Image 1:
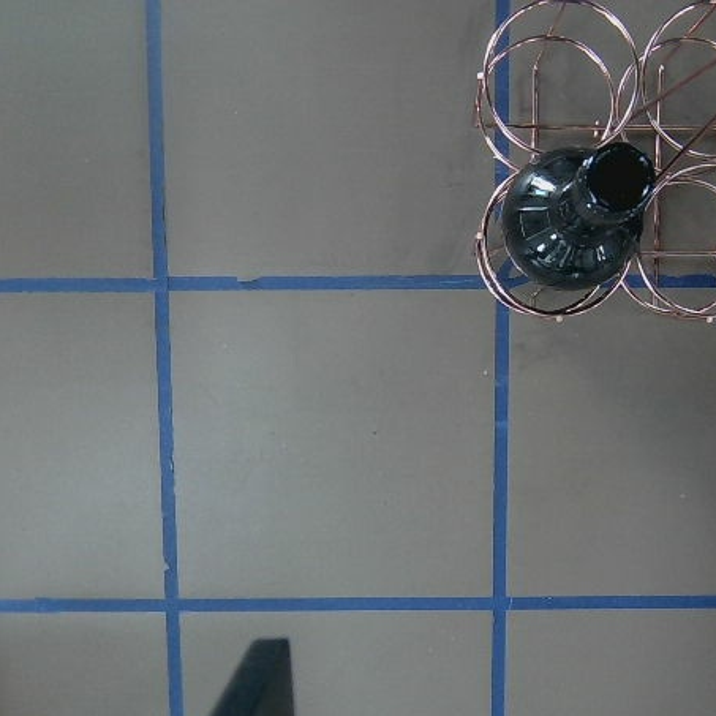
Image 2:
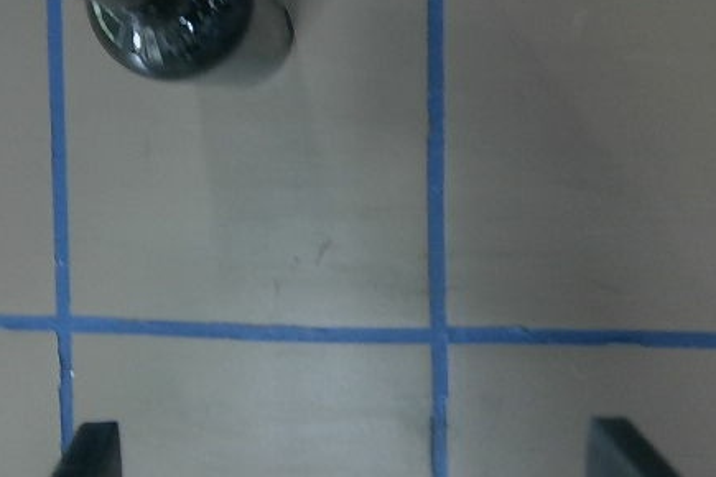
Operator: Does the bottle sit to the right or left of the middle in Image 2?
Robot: Left
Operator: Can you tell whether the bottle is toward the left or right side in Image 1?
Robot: Right
